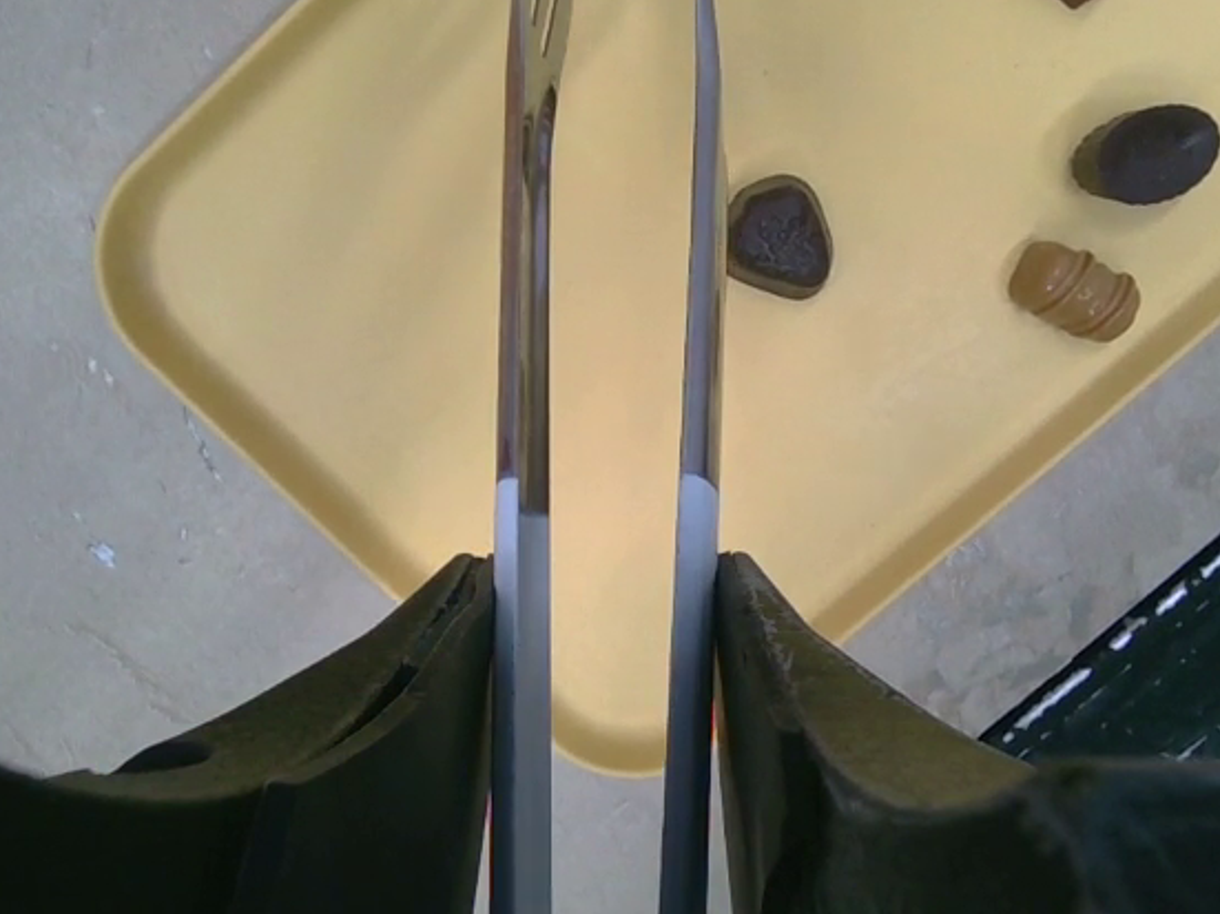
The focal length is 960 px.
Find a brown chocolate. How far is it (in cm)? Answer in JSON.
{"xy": [1083, 295], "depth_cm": 25.3}
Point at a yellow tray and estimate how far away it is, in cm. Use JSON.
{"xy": [302, 217], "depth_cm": 24.6}
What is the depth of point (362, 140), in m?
0.243
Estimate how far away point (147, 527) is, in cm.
26.3
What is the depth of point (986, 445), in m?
0.276
